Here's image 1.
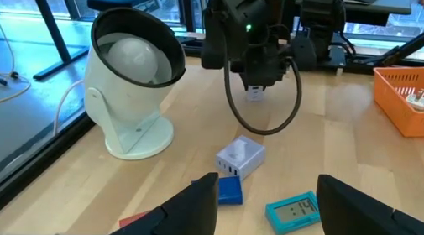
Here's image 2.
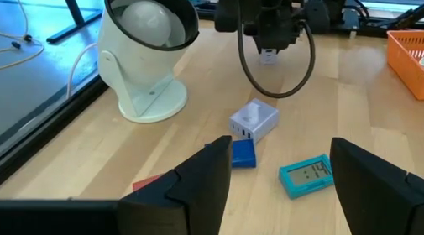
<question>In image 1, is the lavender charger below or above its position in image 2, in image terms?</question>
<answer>Below.</answer>
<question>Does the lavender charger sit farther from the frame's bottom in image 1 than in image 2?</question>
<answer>No.</answer>
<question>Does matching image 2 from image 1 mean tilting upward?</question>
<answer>No.</answer>
